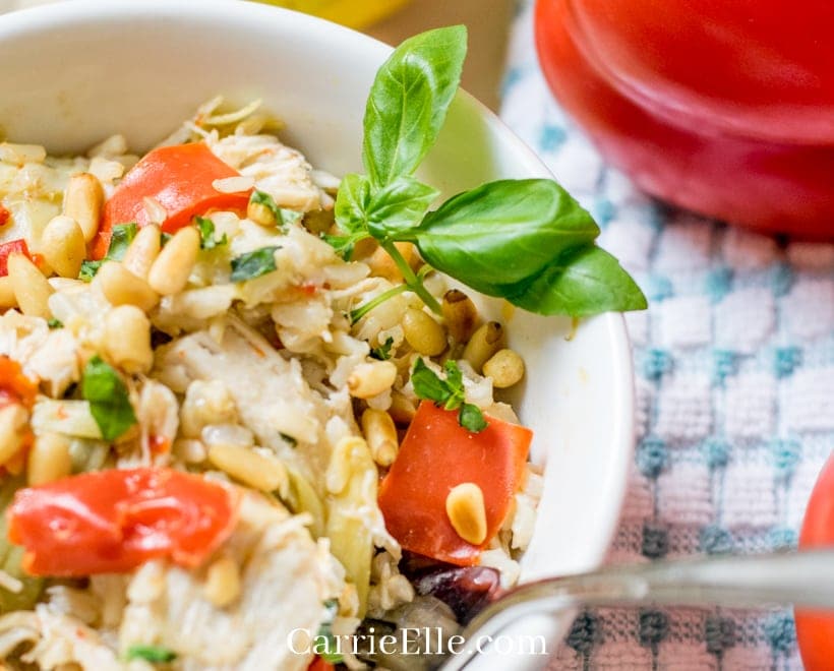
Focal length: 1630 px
[INFO] the chopped green herb at column 107, row 399 camera range: 0.246 metres
[INFO] depth reading for pixel column 507, row 469: 0.275 metres
[INFO] depth reading for the toasted pine nut at column 249, row 467: 0.248 metres
[INFO] front-most of the diced red tomato at column 120, row 521, pixel column 231, row 151: the diced red tomato at column 120, row 521
[INFO] the green basil leaf at column 501, row 232 depth value: 0.267 metres
